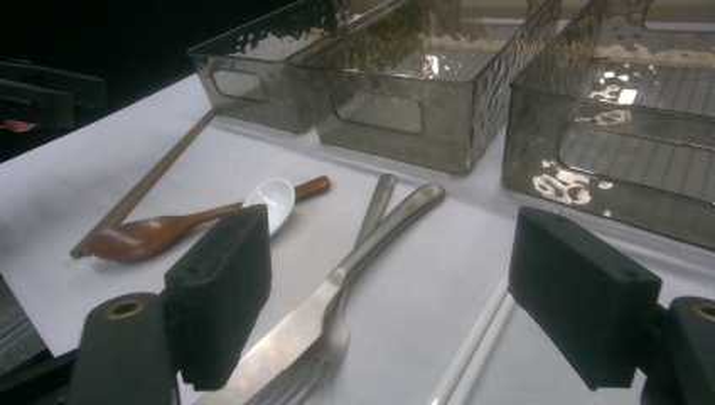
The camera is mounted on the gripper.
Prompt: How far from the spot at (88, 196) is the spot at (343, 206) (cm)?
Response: 25.6

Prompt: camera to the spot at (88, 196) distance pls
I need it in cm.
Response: 34.8

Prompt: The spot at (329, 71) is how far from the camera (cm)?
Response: 28.7

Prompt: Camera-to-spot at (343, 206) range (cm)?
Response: 27.8

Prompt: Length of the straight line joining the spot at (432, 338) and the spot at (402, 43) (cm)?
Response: 37.0

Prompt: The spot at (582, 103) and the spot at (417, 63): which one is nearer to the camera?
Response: spot at (582, 103)

